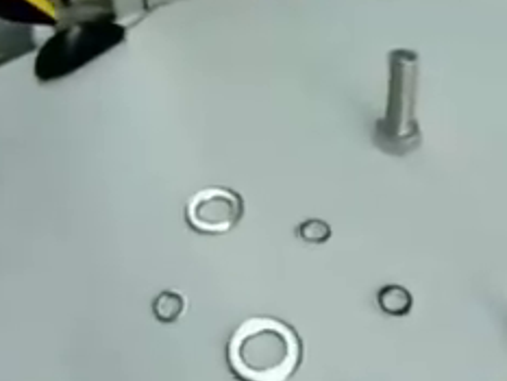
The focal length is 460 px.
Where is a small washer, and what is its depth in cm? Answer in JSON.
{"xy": [201, 197], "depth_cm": 28.1}
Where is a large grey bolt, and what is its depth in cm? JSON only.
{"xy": [394, 131], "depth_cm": 27.9}
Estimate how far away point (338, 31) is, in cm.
41.7
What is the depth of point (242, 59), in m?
0.396
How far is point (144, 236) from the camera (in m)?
0.264
